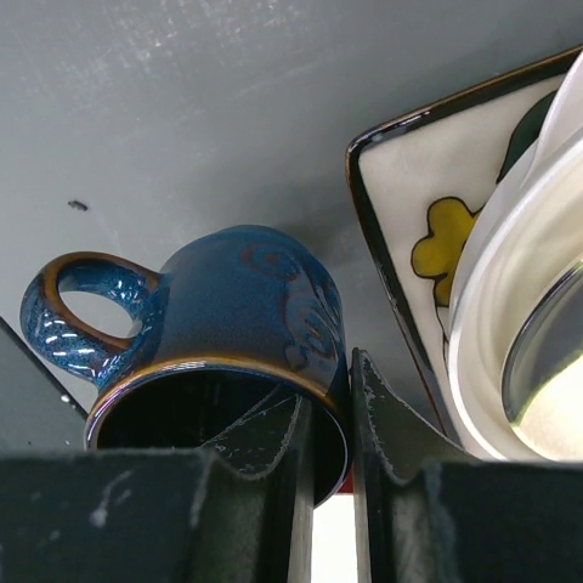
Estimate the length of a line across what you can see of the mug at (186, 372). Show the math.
Actual size: about 6.1 cm
Edge pixels: (91, 382), (345, 357)
Size in the image = sqrt((345 - 91)^2 + (382 - 357)^2) = 255 px
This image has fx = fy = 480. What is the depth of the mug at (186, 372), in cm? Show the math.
Distance from the camera = focal length * actual size / size in the image = 480 * 6.1 / 255 = 11.5 cm
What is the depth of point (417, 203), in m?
0.176
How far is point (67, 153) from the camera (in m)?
0.178
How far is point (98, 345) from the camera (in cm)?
10.9
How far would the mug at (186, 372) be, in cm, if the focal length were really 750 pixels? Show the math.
Distance from the camera = focal length * actual size / size in the image = 750 * 6.1 / 255 = 17.9 cm
